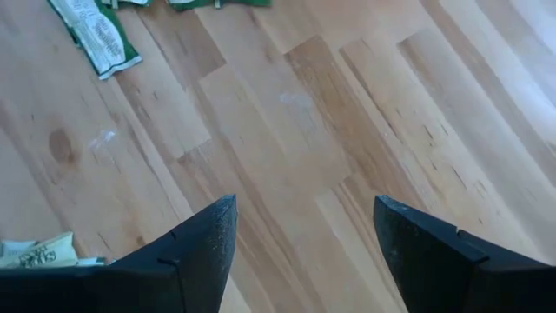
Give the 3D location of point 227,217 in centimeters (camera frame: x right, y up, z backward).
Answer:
(-1.8, -1.9, -9.1)

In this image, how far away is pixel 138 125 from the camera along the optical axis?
23.3 cm

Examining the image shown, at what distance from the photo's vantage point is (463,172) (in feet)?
0.767

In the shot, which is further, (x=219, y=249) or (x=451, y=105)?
(x=451, y=105)

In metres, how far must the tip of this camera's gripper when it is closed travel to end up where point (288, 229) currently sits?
0.123

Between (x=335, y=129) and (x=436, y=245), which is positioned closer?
(x=436, y=245)

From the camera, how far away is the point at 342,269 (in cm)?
22.2

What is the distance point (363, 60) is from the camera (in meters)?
0.244

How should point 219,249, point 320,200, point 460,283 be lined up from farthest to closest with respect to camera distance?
point 320,200 > point 219,249 > point 460,283

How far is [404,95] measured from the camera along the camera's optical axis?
241mm

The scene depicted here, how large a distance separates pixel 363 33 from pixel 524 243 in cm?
22.0

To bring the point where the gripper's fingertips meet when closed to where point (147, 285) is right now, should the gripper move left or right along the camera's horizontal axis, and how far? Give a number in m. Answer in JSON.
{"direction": "left", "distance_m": 0.034}

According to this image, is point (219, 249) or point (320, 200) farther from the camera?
point (320, 200)

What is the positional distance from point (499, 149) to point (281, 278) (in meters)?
0.211

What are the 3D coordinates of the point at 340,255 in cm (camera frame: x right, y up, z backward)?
(4.6, -7.7, -22.4)

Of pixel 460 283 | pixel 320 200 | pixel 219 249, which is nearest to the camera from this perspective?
pixel 460 283

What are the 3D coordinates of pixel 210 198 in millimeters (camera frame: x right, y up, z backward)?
(-57, -33, -227)

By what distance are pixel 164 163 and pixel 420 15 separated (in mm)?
258

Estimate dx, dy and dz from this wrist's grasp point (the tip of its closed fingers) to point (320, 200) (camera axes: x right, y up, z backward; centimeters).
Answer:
(2.0, -1.6, -12.0)

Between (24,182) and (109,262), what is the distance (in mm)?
96

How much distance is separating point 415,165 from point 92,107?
27.5cm

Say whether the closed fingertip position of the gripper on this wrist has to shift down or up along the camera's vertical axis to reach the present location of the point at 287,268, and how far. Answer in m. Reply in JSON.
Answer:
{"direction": "down", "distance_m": 0.069}

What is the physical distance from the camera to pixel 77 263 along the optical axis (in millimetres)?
216

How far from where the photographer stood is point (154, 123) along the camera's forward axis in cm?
23.4

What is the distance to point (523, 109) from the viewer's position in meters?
0.241

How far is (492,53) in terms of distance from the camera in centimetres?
24.7
